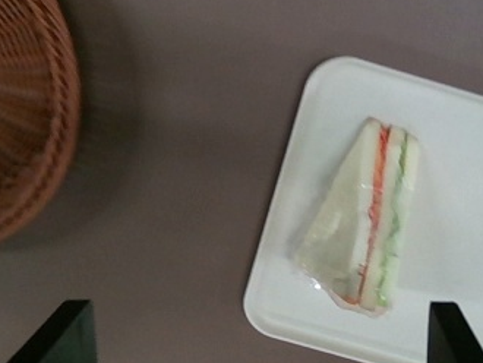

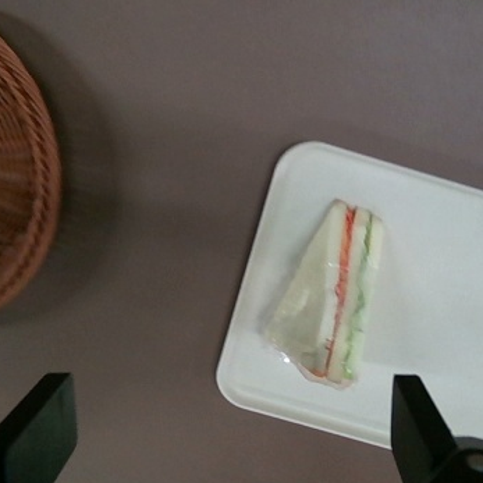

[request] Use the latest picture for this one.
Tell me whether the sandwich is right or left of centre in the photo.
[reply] right
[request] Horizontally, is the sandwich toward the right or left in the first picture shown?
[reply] right
